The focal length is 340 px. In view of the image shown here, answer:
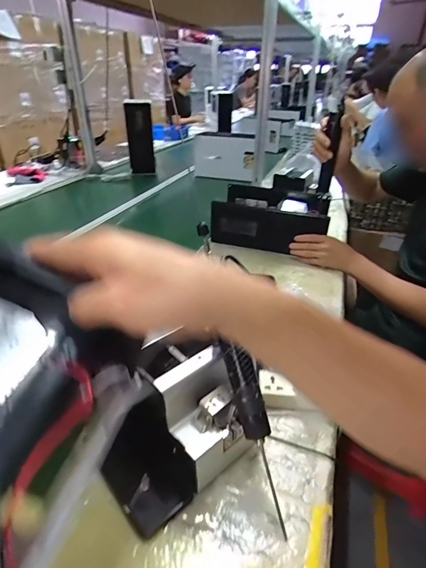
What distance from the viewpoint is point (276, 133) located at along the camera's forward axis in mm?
2201

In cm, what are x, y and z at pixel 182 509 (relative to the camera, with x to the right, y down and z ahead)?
(-3.7, 27.8, 42.4)

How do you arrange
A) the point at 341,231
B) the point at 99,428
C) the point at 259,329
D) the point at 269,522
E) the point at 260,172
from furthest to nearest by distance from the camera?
the point at 260,172 > the point at 341,231 > the point at 269,522 > the point at 99,428 > the point at 259,329

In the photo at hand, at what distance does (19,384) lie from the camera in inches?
9.40

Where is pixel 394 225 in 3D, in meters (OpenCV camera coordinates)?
(0.882, -0.286, 1.677)

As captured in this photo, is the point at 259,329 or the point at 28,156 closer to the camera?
the point at 259,329

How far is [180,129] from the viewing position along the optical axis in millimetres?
2719

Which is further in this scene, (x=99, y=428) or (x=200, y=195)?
(x=200, y=195)

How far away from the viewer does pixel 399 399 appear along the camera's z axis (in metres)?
0.256

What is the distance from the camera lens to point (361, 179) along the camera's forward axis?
0.955 m

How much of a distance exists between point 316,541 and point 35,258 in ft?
1.400

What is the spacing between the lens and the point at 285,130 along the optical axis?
7.895 feet

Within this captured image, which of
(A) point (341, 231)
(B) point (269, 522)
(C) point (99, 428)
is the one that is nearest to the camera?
(C) point (99, 428)

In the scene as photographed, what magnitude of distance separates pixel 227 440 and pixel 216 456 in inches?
2.13

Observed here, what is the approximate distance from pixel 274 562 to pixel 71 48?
70.97 inches

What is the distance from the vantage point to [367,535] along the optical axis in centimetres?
103.9

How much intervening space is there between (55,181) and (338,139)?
119.6cm

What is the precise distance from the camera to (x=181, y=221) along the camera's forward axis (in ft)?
6.209

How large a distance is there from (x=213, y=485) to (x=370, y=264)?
2.178 feet

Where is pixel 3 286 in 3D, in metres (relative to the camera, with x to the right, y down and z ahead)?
(-0.151, 0.002, 0.248)

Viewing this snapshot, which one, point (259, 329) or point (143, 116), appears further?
point (143, 116)

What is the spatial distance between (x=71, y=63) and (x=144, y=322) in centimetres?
166.3

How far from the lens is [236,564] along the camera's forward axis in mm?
375
